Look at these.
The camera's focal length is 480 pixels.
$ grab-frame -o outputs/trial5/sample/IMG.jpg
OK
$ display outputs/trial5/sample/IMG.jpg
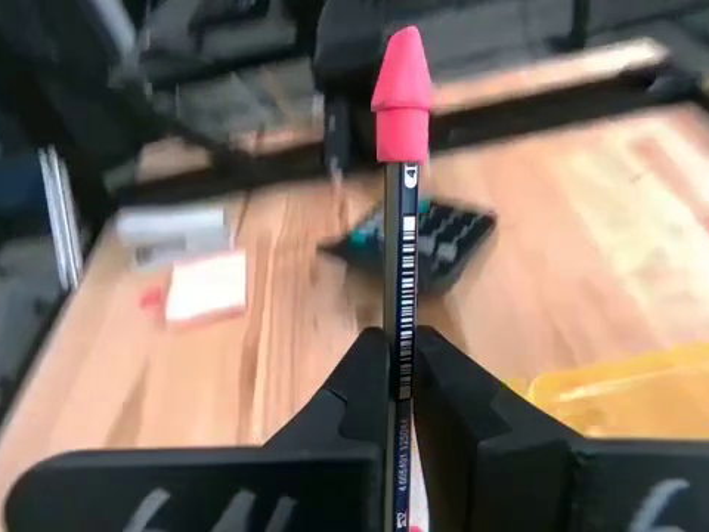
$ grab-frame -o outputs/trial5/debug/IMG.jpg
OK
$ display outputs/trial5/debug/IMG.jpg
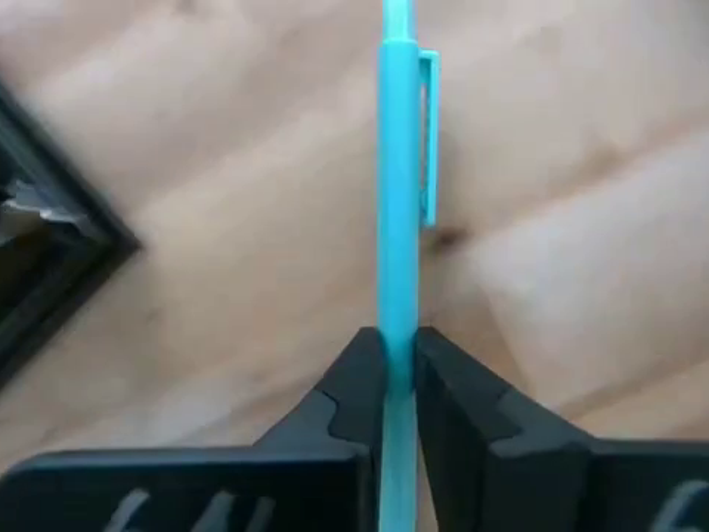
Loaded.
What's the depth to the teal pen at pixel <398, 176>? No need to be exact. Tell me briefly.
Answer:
10 cm from the camera.
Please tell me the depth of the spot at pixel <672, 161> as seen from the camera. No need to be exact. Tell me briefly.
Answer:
Estimated at 12 cm.
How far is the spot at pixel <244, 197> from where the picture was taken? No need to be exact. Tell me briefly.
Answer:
Roughly 14 cm from the viewpoint.
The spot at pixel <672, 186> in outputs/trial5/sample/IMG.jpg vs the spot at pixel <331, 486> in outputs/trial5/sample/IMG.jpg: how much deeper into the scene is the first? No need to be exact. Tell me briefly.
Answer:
That's about 41 cm.
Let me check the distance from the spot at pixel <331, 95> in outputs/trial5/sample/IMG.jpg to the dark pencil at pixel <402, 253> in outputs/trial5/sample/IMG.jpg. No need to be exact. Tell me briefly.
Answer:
About 48 cm apart.
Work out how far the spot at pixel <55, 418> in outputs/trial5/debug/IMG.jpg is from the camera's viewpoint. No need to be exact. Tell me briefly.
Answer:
Looks like 15 cm.
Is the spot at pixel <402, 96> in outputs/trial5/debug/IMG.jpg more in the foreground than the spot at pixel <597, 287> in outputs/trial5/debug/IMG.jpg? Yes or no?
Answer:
yes
